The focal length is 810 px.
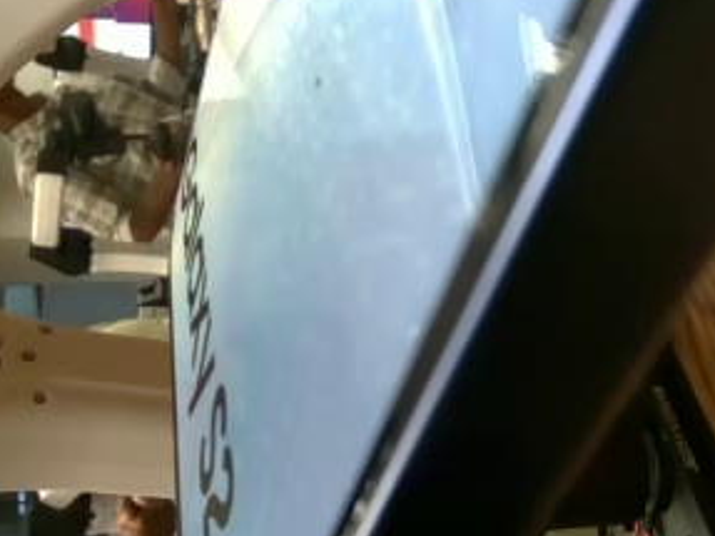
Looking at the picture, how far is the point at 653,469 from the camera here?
399mm

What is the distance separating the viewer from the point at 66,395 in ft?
0.912

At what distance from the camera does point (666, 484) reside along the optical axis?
1.295 ft

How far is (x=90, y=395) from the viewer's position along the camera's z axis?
0.925 feet

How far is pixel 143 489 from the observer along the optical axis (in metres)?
0.304
